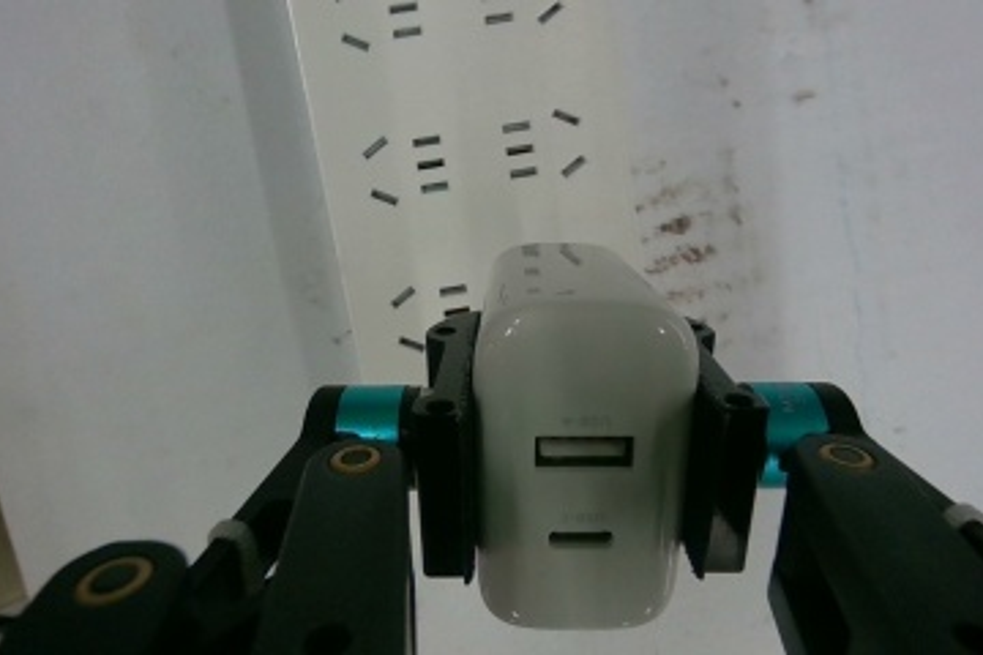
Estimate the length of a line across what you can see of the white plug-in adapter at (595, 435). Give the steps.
Real span ~ 2.8 cm
Edge pixels: (481, 435), (689, 435)
Span in the image = 689 - 481 = 208 px
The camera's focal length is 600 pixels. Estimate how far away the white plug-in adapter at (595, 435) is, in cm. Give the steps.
Depth = focal length * real span / span in the image = 600 * 2.8 / 208 = 8.1 cm
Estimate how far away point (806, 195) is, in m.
0.202
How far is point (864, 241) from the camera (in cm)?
20.5
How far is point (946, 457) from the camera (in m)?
0.217
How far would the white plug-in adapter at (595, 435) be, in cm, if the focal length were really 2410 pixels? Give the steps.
Depth = focal length * real span / span in the image = 2410 * 2.8 / 208 = 32.4 cm
